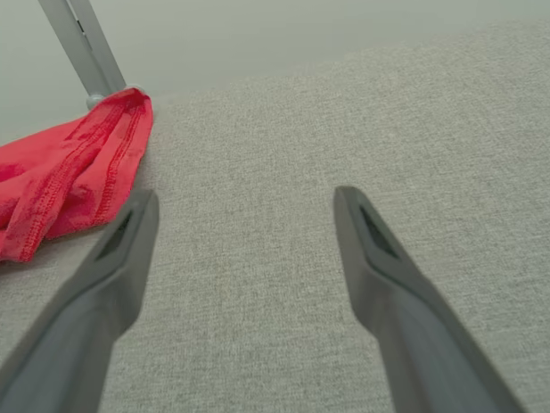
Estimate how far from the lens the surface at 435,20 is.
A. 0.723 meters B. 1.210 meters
A. 0.723 meters
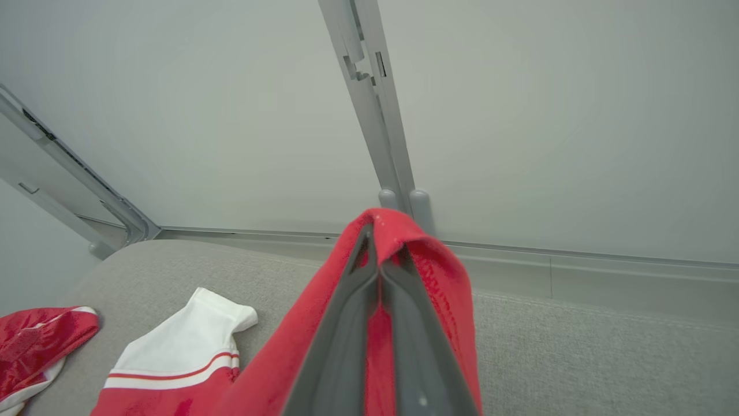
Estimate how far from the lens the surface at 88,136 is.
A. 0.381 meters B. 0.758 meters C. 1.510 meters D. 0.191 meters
B. 0.758 meters
